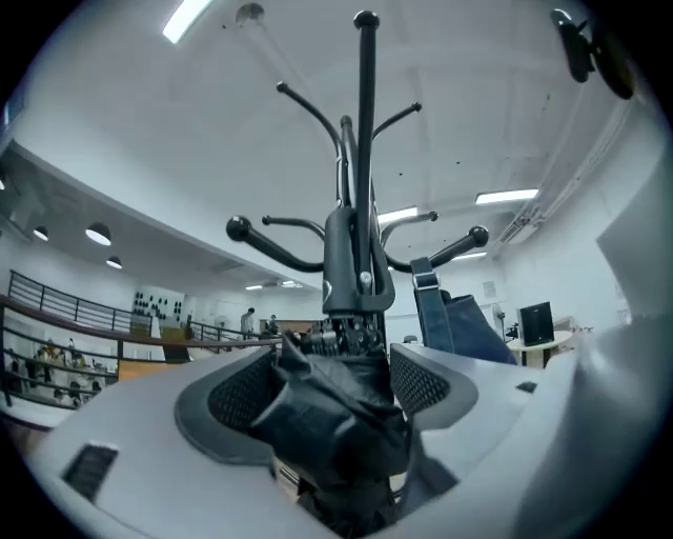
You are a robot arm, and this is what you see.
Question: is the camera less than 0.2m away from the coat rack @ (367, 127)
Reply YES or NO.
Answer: YES

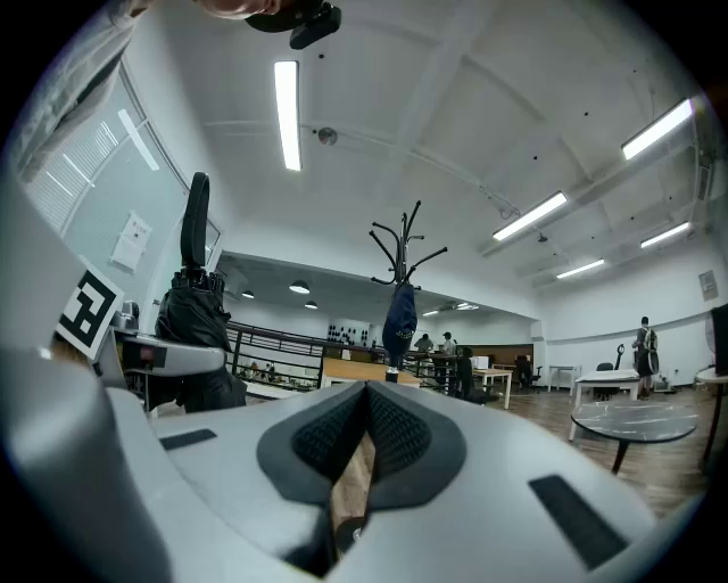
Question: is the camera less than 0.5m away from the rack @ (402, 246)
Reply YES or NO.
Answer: NO

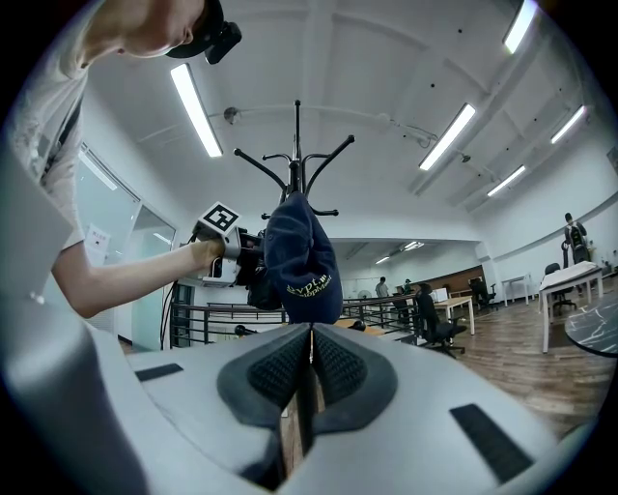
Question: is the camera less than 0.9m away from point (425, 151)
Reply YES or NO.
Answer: NO

